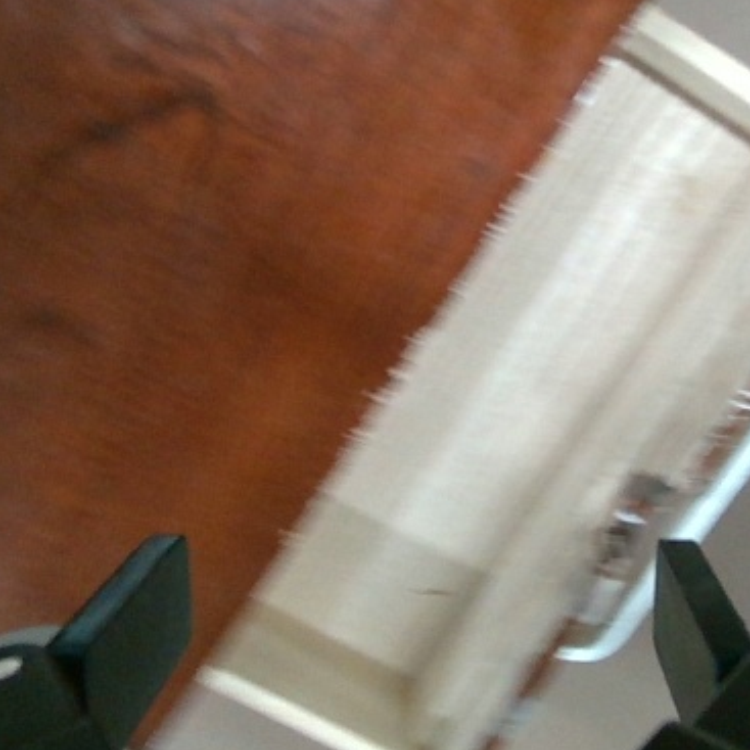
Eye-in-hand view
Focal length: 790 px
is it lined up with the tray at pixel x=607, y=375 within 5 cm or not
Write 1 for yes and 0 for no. 0
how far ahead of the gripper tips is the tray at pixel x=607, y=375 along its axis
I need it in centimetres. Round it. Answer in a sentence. The remaining forward travel before the fingers are even with the tray at pixel x=607, y=375 is 19 cm.
